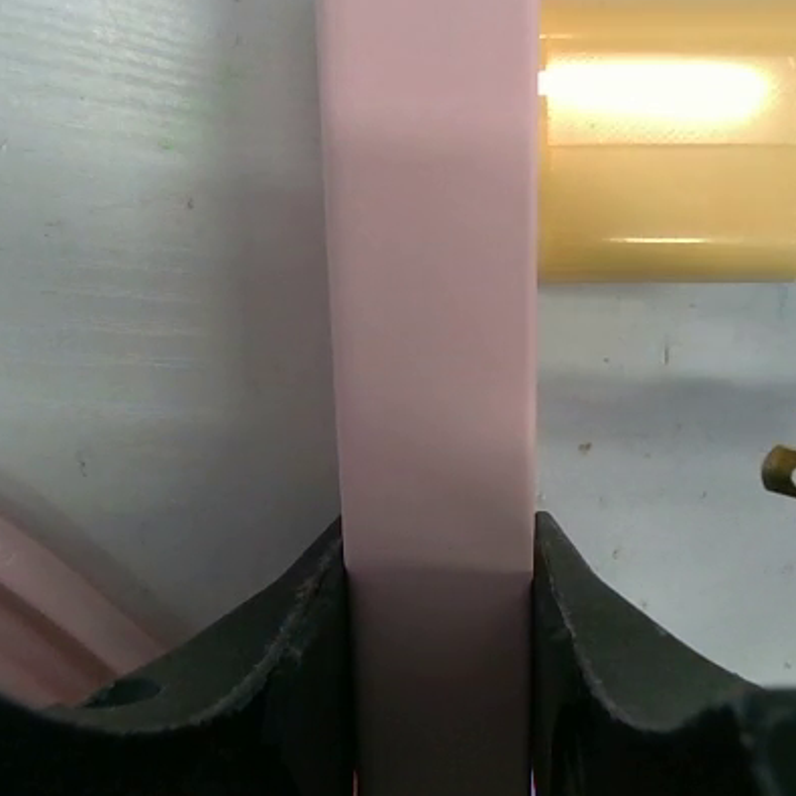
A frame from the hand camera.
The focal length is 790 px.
If the photo were rotated 90 degrees counterclockwise, would the pink power strip at (431,267) appear below or above the yellow adapter at (683,134)? -> below
Shifting the pink power strip at (431,267) which way, right or left in the camera view, would widen the horizontal gap between it and the yellow adapter at (683,134)? -> left
